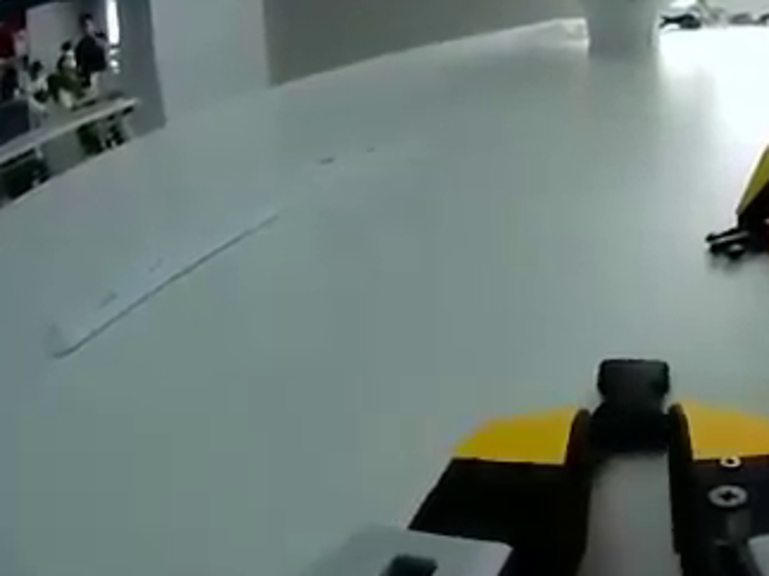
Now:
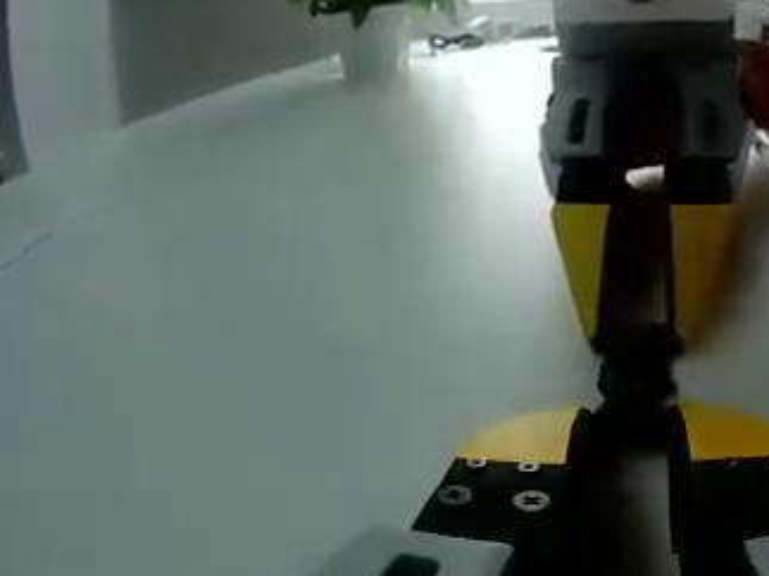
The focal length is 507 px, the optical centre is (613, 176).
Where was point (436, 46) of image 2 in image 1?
[661, 24]
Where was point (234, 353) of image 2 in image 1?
out of view
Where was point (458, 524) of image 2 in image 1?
on the gripper
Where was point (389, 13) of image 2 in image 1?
out of view
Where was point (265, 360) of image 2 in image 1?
out of view
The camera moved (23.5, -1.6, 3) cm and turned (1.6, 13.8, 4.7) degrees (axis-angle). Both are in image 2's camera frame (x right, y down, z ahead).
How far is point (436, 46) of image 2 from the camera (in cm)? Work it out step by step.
Same point in image 1: (661, 24)
Lens distortion: too large to triangulate
Depth by eye ≈ 123.3 cm
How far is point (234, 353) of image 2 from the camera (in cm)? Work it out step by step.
Same point in image 1: out of view, so can't triangulate
Depth by eye ≈ 14.6 cm
